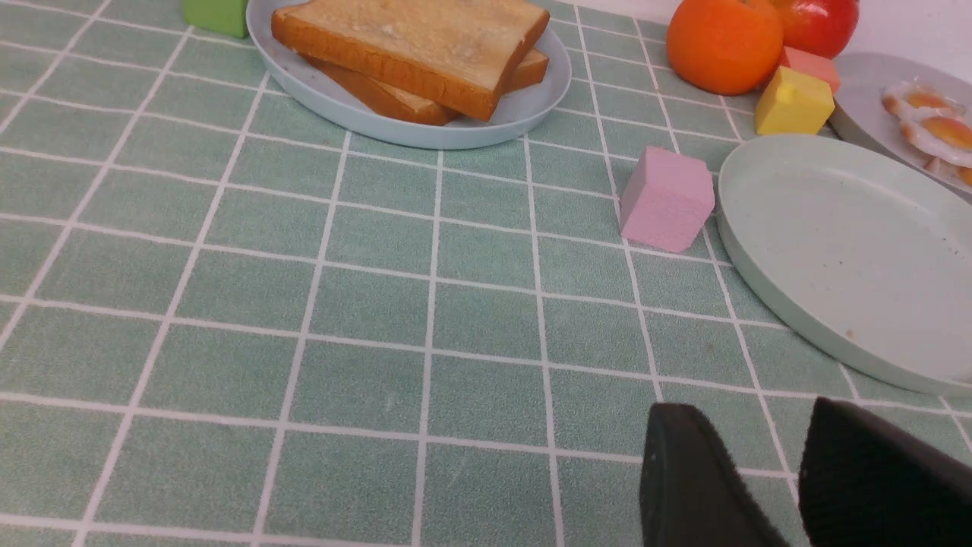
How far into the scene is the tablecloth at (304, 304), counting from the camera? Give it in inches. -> 10.5
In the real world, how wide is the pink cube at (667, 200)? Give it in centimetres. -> 4.2
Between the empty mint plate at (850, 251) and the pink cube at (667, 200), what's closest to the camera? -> pink cube
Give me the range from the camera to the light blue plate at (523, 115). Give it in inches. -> 15.3
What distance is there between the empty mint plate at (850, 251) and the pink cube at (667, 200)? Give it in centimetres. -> 12.3
